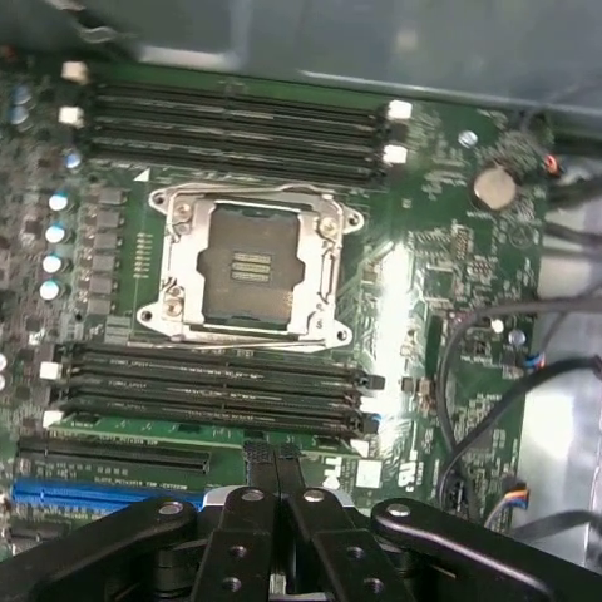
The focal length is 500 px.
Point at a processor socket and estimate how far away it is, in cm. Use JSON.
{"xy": [251, 253], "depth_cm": 23.7}
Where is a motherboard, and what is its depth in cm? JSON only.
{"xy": [205, 266], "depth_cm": 23.6}
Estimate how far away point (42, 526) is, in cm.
23.6
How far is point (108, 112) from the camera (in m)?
0.233
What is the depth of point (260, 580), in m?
0.075
